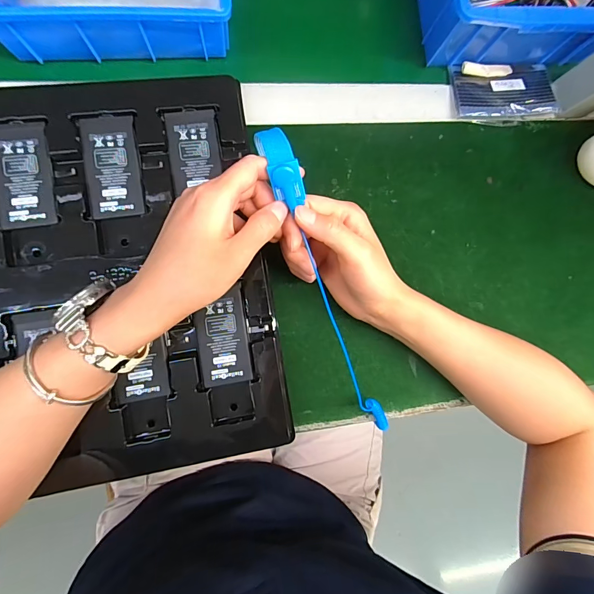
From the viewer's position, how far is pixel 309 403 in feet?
1.162

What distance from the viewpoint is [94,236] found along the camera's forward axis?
0.314 meters

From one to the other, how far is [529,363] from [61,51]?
497 millimetres

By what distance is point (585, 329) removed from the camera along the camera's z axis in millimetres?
386

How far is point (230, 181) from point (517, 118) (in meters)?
0.340

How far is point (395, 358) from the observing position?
0.365 m

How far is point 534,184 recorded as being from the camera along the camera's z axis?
1.230ft

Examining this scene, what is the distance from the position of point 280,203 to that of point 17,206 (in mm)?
221

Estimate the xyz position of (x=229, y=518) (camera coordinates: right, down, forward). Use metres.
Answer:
(-0.065, 0.217, 0.377)

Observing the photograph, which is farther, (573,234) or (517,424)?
(573,234)

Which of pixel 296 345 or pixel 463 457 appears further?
pixel 463 457

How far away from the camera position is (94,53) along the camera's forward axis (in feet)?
1.044

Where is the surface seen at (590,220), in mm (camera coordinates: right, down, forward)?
(333, -88, 382)

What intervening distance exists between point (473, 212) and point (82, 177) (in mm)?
376

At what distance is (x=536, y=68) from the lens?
36.9cm

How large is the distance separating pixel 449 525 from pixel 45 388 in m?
1.184

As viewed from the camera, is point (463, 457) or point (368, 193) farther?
point (463, 457)

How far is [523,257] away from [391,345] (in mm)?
176

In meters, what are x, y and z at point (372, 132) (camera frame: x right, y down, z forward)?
(0.079, -0.171, 0.360)

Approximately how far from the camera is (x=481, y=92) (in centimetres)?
36.2

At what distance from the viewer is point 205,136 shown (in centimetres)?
32.1

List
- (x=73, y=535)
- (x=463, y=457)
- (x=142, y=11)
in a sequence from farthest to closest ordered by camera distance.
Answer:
(x=463, y=457)
(x=73, y=535)
(x=142, y=11)

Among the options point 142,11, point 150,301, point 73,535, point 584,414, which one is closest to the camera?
point 150,301
